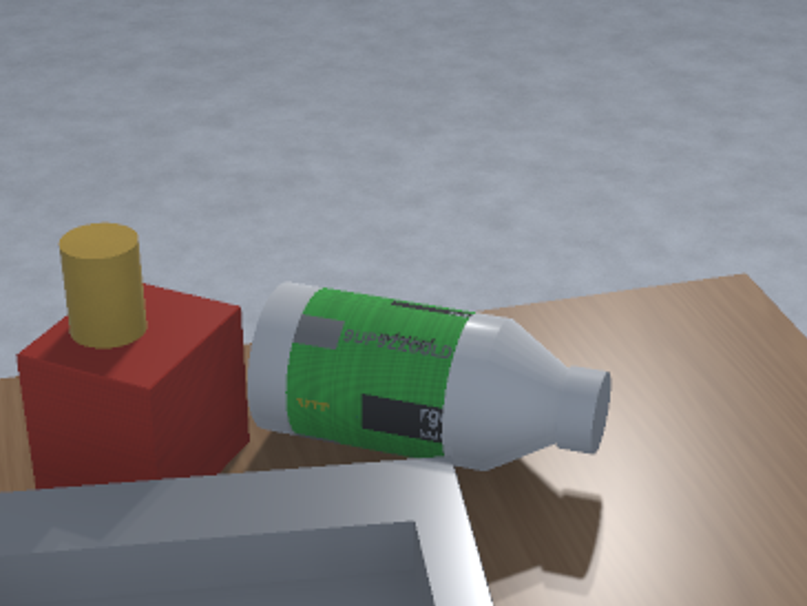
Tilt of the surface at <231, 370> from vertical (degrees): 0
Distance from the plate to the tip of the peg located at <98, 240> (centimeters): 3.5
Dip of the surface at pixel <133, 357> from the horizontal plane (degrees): 0
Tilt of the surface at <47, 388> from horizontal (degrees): 90
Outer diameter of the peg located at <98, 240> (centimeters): 2.7
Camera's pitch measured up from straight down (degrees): 60
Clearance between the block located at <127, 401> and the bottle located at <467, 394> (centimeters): 0.5
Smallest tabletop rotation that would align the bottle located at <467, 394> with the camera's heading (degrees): 71
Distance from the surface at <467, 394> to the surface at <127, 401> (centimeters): 11.6
